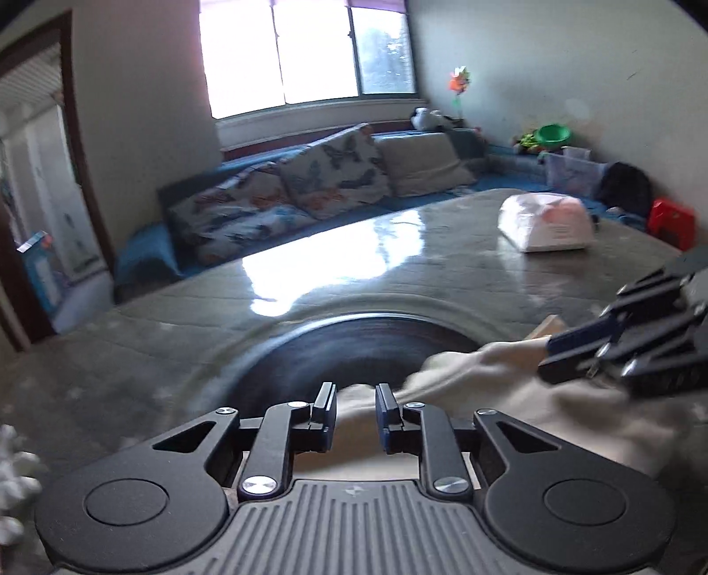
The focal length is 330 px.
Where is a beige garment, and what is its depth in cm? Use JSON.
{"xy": [608, 434], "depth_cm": 15.0}
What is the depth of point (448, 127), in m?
2.133
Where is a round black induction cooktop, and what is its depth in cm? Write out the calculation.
Position in the image: (362, 348)
Edge pixels: (236, 378), (462, 334)
Apparent size = √((462 − 236)² + (378 − 334)²) = 230 px
True size ≈ 19.7 cm
Depth = focal length × true size / apparent size = 330 × 19.7 / 230 = 28.3 cm
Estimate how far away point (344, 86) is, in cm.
240.8
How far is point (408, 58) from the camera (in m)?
2.500
